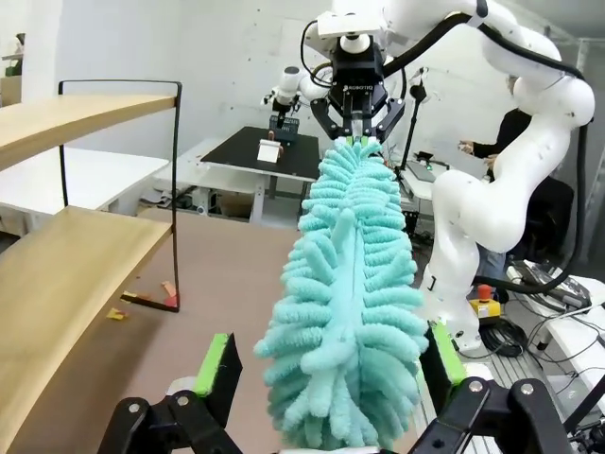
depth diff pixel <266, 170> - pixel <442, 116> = -1.519 m
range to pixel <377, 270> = 0.161 m
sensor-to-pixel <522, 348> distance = 0.755 m
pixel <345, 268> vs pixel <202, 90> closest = pixel <345, 268>
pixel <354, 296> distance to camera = 0.142 m
